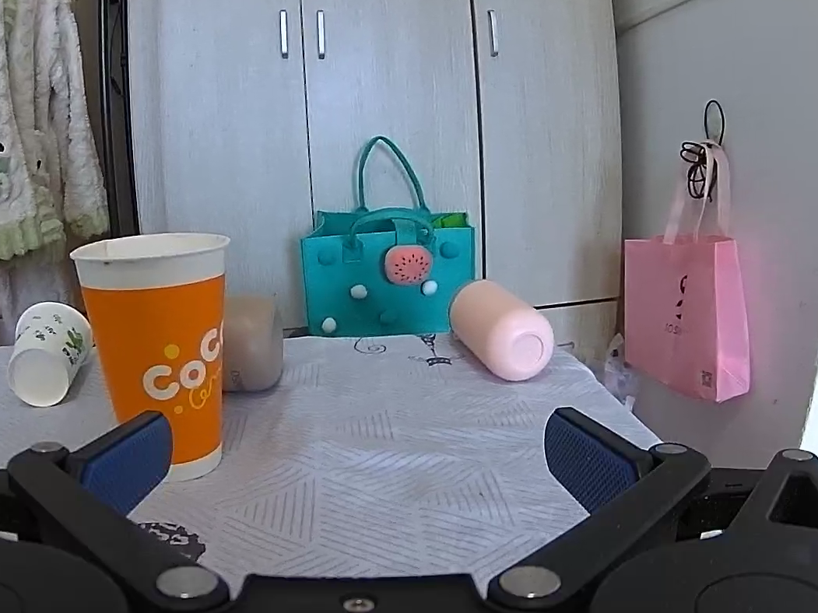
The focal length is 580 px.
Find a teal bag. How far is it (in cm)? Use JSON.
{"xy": [386, 270], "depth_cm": 95.4}
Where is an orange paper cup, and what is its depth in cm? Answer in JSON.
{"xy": [152, 291], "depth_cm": 27.9}
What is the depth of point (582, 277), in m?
1.25
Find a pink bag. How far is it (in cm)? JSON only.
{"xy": [684, 280], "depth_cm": 89.5}
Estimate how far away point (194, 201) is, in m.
1.11
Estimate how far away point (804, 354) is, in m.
0.65
